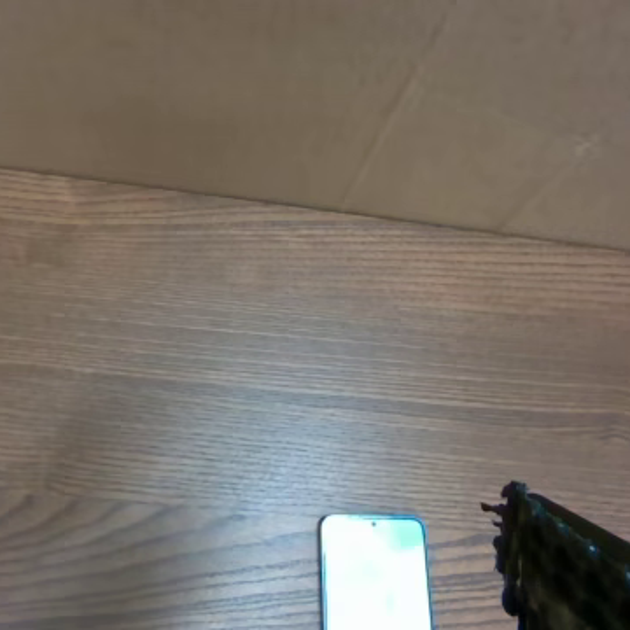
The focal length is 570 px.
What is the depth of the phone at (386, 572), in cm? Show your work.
Real size ≈ 7.8 cm
Endpoints: (319, 572), (429, 572)
Apparent size = 429 - 319 = 110 px
Depth = focal length * real size / apparent size = 570 * 7.8 / 110 = 40.4 cm
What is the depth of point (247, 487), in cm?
40.9
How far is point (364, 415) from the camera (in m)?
0.44
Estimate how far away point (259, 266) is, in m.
0.47
